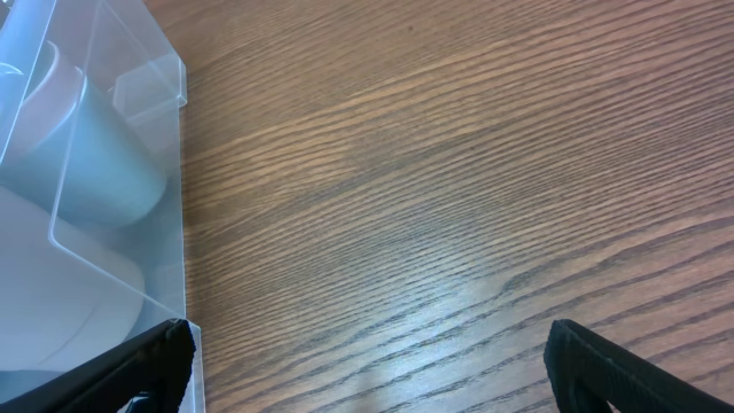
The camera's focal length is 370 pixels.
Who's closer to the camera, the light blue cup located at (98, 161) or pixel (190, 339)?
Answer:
Pixel (190, 339)
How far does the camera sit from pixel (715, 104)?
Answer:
20.0 centimeters
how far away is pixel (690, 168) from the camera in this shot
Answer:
18.7 centimeters
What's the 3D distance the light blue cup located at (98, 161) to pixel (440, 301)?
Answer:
19.1 centimeters
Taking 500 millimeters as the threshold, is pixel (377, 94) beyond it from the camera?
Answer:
No
